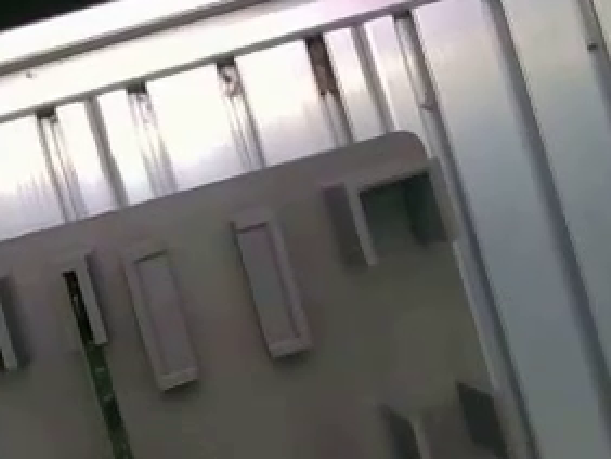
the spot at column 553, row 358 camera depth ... 0.388 m.
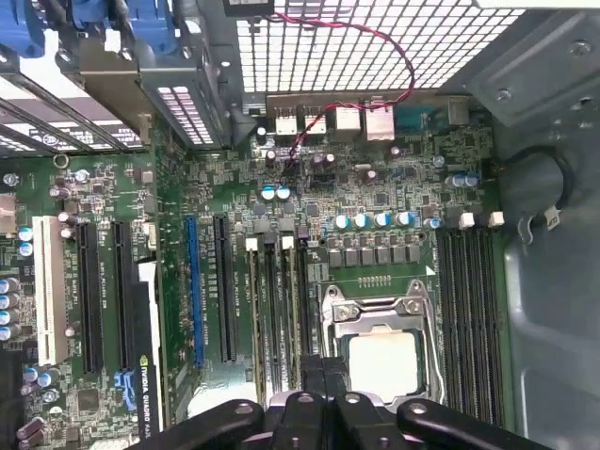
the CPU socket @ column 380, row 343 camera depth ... 0.235 m.
